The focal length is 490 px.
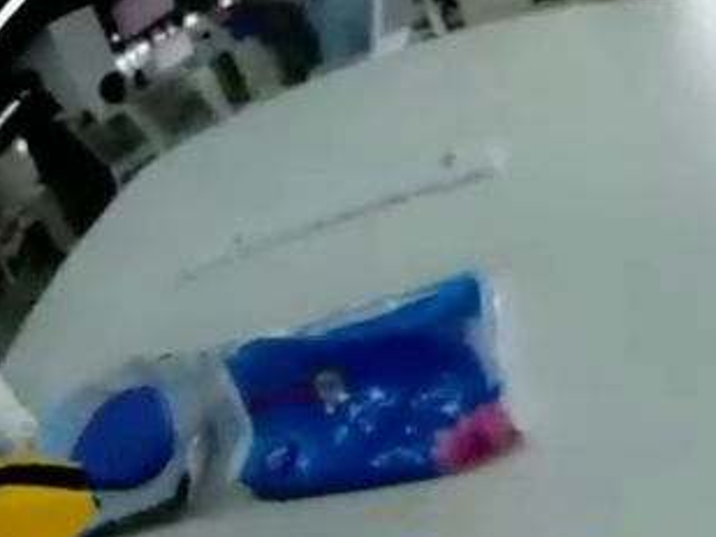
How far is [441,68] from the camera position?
627 mm

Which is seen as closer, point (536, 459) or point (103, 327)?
point (536, 459)

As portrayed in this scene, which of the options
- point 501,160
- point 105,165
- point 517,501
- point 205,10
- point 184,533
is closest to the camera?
point 517,501

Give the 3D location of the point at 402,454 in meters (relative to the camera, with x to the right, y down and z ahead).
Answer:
(0.016, 0.075, 0.189)

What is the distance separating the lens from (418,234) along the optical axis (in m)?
0.322

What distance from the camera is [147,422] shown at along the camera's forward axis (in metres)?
0.278

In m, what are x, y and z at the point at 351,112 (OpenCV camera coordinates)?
(-0.017, -0.200, 0.613)

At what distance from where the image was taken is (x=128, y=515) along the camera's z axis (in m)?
0.227

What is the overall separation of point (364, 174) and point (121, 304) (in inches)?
11.29

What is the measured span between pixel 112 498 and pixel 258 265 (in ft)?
0.683

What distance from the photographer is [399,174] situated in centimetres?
40.6

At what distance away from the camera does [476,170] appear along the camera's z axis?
1.180 feet

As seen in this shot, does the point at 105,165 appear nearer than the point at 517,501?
No

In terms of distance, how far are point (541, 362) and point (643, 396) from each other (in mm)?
49

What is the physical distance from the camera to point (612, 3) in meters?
0.682

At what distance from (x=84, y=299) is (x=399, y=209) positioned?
446 millimetres

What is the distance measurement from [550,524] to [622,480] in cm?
3.1

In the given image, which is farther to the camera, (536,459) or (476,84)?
(476,84)

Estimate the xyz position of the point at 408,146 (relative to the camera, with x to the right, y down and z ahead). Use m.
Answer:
(0.043, -0.113, 0.446)

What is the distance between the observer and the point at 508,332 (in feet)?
0.734

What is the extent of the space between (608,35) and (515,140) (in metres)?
0.318

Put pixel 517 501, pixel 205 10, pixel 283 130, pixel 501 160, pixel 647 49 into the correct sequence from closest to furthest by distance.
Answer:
1. pixel 517 501
2. pixel 501 160
3. pixel 647 49
4. pixel 283 130
5. pixel 205 10

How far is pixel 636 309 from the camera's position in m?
0.199
